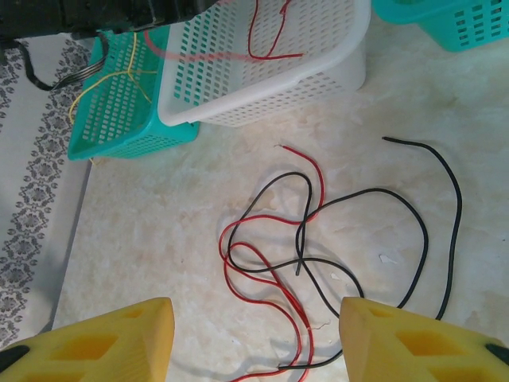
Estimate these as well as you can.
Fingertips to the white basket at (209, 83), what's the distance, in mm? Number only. 397
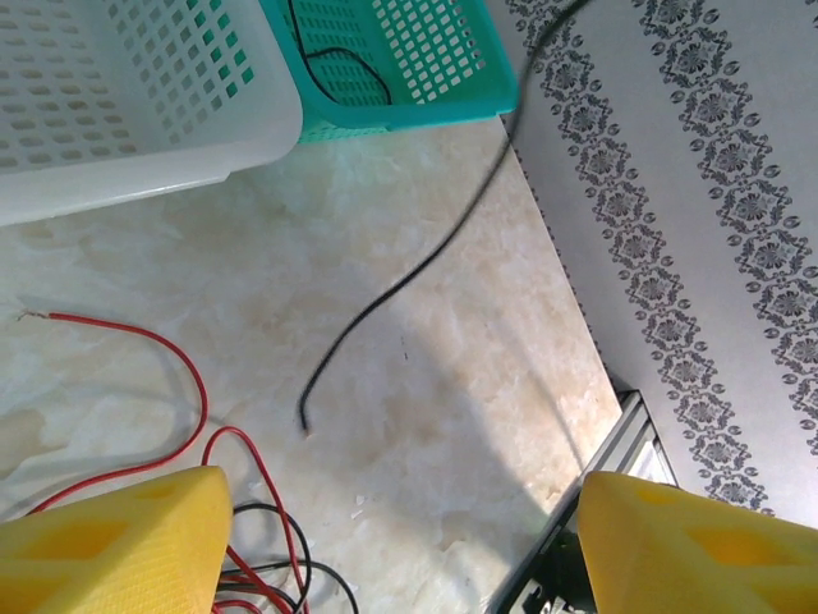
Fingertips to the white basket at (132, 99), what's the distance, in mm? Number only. 316
